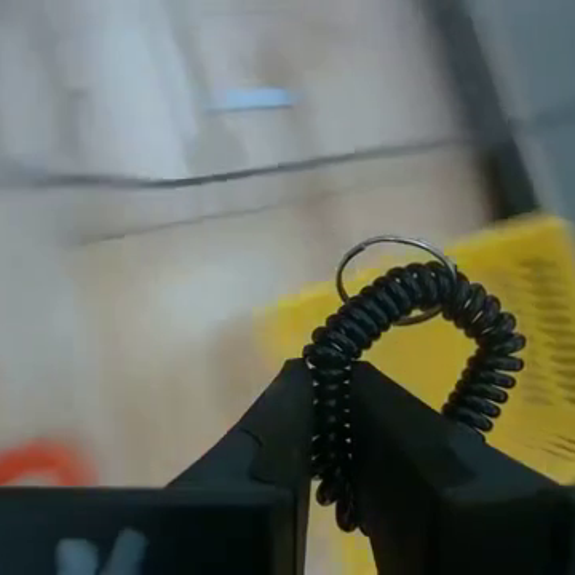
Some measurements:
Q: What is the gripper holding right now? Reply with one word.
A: Coil
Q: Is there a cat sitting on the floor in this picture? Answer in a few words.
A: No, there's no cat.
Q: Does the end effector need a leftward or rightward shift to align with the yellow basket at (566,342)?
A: Right for the yellow basket at (566,342).
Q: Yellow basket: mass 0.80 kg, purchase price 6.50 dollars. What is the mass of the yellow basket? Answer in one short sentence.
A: The yellow basket has a mass of 0.80 kg.
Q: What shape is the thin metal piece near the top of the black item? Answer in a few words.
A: A round ring
